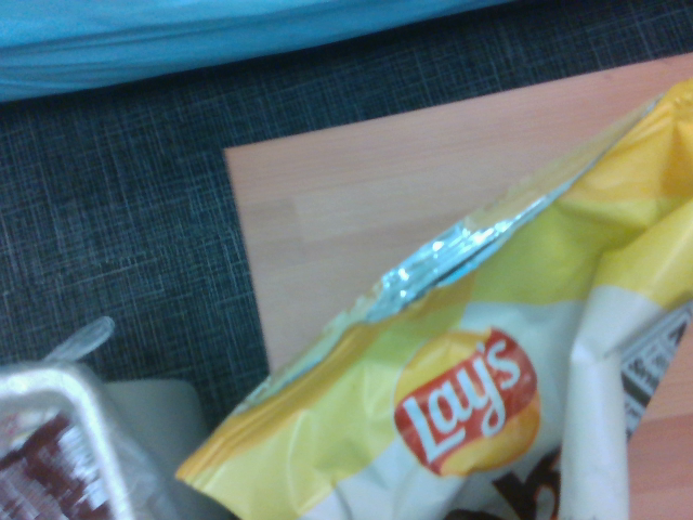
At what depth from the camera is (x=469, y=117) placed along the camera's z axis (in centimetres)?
41.8

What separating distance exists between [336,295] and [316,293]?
0.012 metres

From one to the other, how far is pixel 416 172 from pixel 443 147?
0.023m

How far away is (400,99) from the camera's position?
62.5 centimetres

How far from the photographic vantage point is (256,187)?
1.375ft

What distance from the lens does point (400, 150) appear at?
41.9 centimetres

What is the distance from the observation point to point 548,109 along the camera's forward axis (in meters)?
0.416

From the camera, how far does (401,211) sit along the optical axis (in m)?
0.417

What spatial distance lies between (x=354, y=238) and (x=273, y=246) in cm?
5.2

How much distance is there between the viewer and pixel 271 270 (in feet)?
1.362

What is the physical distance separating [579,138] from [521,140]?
3.6 cm

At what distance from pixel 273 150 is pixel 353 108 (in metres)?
0.221

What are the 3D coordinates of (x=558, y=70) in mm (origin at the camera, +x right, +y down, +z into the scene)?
(199, -173, 627)

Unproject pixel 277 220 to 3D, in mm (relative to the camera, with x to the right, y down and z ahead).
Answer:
(-45, -21, 418)

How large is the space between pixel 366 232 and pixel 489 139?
0.098 metres

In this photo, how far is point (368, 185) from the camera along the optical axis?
41.9cm

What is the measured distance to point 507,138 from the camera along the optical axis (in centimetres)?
41.6

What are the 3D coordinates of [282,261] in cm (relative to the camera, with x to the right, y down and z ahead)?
(-4.2, 0.5, 41.6)
